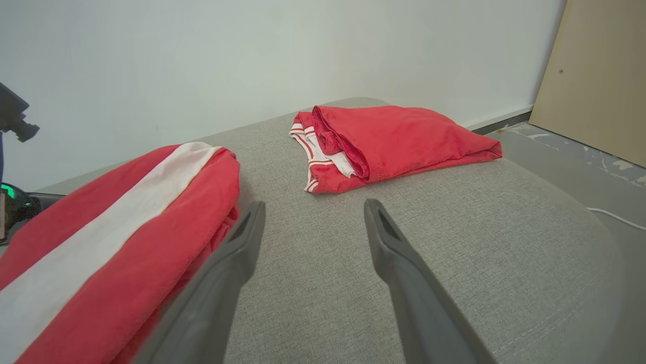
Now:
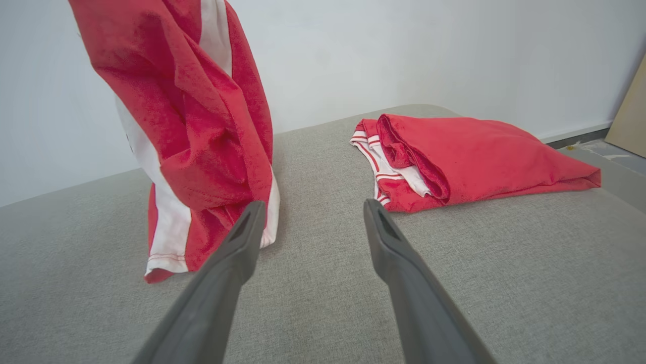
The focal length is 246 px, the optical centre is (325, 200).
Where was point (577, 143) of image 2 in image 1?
[506, 127]
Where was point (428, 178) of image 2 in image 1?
[353, 160]
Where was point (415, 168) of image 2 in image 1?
[343, 153]
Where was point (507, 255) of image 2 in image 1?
[419, 220]
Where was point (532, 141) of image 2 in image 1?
[444, 122]
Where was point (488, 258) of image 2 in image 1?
[403, 224]
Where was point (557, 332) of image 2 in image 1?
[458, 279]
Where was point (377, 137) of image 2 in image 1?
[312, 128]
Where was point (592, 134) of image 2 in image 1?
[518, 117]
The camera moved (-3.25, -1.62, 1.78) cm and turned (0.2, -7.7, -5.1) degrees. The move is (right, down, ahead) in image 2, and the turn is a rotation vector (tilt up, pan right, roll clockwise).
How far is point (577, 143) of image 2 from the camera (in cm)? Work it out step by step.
In image 1: (506, 127)
Lens distortion: too large to triangulate
Estimated depth ≈ 82.6 cm
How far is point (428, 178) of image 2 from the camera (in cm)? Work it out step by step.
In image 1: (353, 160)
Lens distortion: small
With the camera's turn undone = (353, 160) rotated by (-0.2, 7.7, 5.1) degrees = (391, 164)
Shift in x = 391 - 428 = -37 px
Pixels from centre = 391 - 325 = 66 px
Depth = (focal length · move right - pixels from centre · move ahead) / shift = (246 · (-3.25) - 66 · 1.78) / (-37) = (-799.5 - 117.48) / (-37) = -916.98 / (-37) = 24.8 cm
